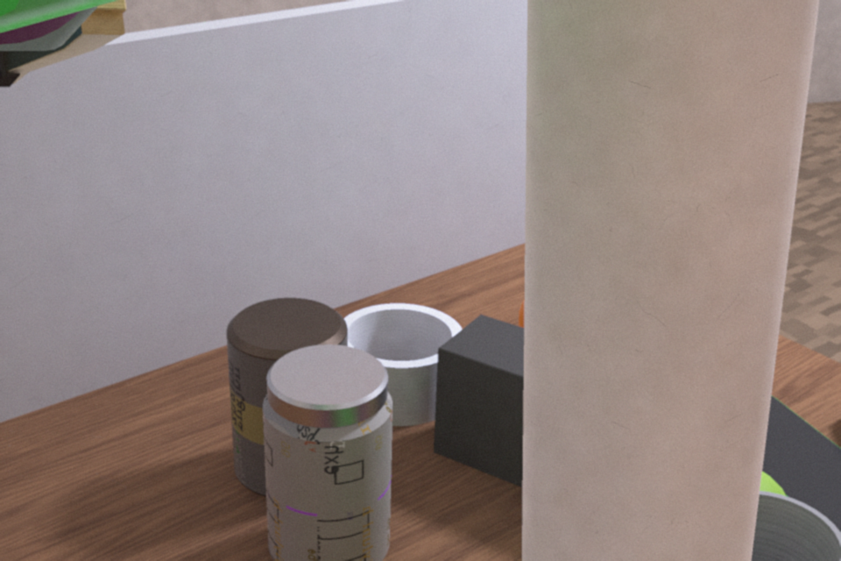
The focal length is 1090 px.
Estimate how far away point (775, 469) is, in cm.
72.0
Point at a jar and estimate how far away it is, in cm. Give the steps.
Location: (328, 455)
Edges: (265, 452), (391, 452)
Apparent size = 391 - 265 = 126 px
Physical size: about 6.9 cm
Depth = focal length * physical size / apparent size = 1090 * 6.9 / 126 = 59.7 cm
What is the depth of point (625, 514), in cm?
34.6
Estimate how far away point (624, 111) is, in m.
0.293
